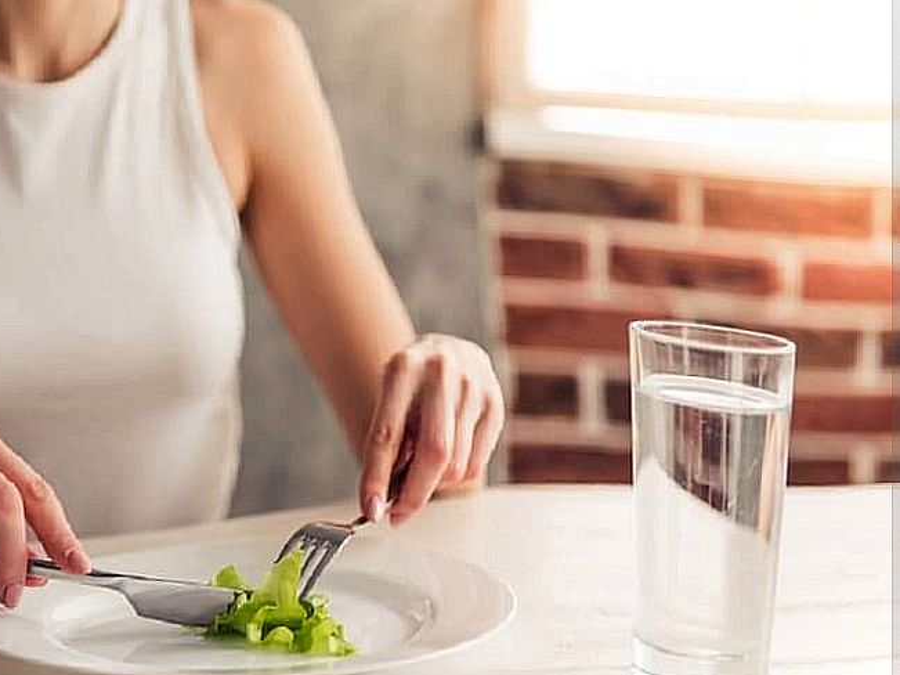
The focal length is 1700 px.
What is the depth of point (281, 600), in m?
0.53
